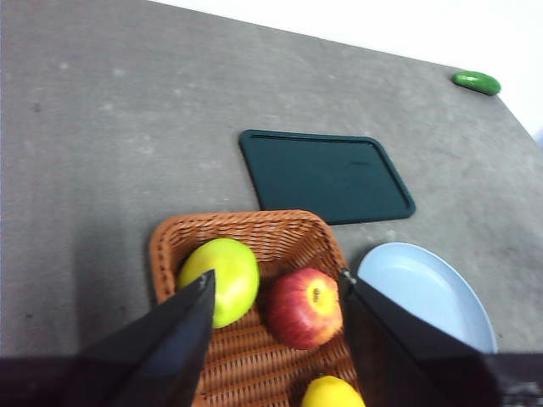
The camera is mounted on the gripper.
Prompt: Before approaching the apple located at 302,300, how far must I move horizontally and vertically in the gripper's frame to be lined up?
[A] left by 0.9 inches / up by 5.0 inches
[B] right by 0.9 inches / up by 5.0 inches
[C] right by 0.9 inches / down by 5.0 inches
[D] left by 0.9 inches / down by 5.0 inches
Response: [C]

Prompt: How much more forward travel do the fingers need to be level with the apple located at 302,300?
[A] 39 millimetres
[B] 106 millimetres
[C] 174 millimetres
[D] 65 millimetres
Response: [C]

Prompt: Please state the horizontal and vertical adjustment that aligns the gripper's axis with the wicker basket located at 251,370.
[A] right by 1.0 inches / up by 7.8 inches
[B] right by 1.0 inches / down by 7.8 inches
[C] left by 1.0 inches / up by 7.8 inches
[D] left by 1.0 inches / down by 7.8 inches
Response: [D]

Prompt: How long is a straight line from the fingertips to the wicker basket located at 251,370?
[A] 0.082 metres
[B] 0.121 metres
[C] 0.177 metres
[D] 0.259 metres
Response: [D]

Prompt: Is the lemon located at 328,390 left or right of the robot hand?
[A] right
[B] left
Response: [A]

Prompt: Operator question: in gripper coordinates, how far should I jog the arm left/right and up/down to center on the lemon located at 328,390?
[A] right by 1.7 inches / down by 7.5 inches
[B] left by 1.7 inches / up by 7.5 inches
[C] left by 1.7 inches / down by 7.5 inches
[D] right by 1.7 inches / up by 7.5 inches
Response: [A]

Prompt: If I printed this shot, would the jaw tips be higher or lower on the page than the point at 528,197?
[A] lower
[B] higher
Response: [A]

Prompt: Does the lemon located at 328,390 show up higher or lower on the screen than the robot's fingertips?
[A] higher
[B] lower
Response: [B]

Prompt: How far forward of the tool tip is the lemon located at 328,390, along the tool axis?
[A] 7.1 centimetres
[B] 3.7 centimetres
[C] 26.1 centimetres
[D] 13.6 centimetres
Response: [D]

